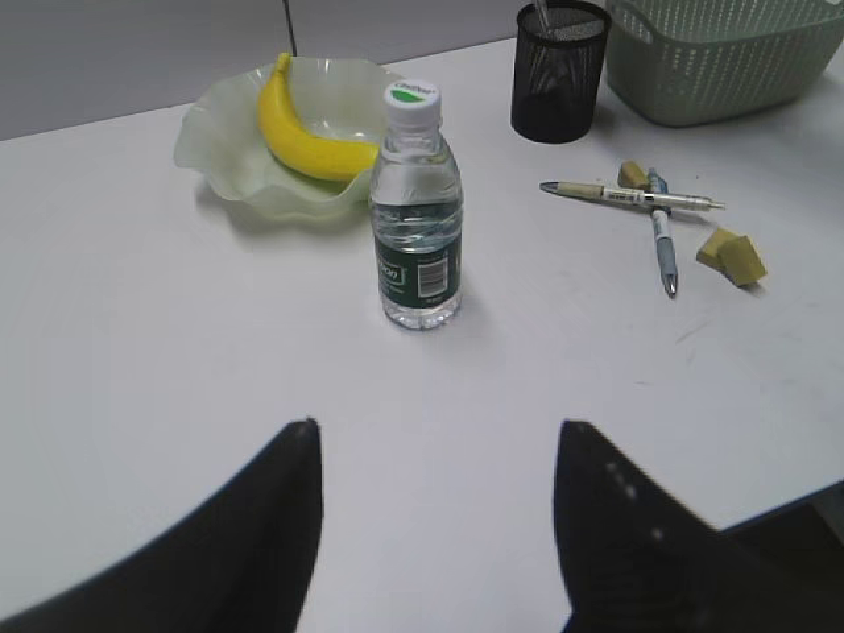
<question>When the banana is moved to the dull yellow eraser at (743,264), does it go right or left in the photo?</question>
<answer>right</answer>
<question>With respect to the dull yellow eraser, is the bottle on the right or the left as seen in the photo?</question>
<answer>left</answer>
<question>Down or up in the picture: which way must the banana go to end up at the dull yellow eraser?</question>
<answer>down</answer>
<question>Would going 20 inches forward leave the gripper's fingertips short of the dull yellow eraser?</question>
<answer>Nope</answer>
